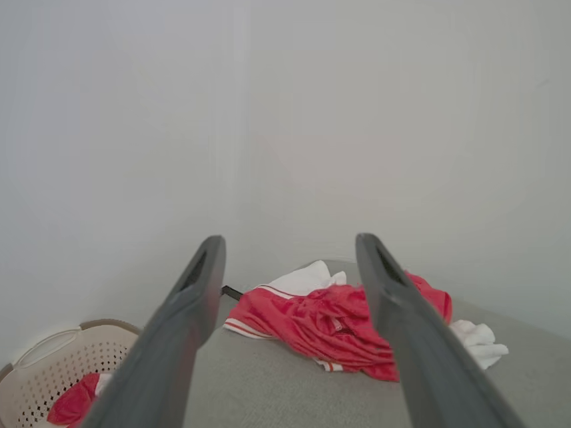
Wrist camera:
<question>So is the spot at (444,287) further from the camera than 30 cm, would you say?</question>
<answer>Yep.</answer>
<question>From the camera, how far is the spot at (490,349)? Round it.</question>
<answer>36 cm.</answer>
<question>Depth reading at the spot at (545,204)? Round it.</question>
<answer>52 cm.</answer>
